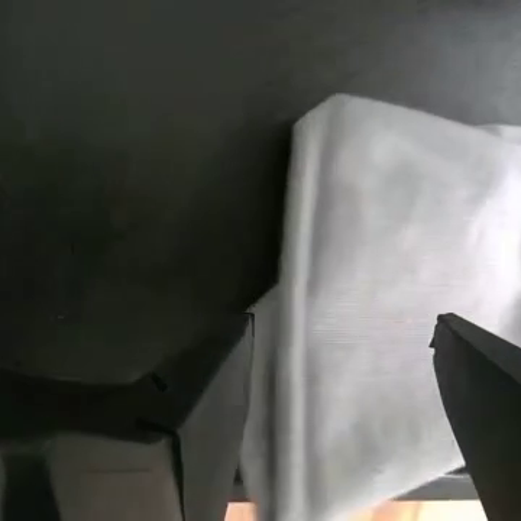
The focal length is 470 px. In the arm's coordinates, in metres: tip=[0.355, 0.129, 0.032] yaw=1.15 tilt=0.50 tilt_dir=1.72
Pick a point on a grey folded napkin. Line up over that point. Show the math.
Grey folded napkin: at (472, 275)
Going straight down, the gripper lands at: (313, 322)
Offset right in the picture ≈ 0.065 m
Offset up in the picture ≈ 0.008 m
Picture right, in the arm's axes = (cos(yaw), sin(yaw)) = (cos(1.15), sin(1.15)) = (0.408, 0.913)
Picture up, in the arm's axes = (-sin(yaw), cos(yaw)) = (-0.913, 0.408)
Move = offset right × picture right + offset up × picture up = 0.065 × (0.408, 0.913) + 0.008 × (-0.913, 0.408) = (0.019, 0.063) m
Target = tip + move = (0.355, 0.129) + (0.019, 0.063) = (0.374, 0.192) m
Length of the move = √(0.019² + 0.063²) = 0.066 m
Already lined up (within 0.02 m)? 0.066 ≥ 0.02, so no
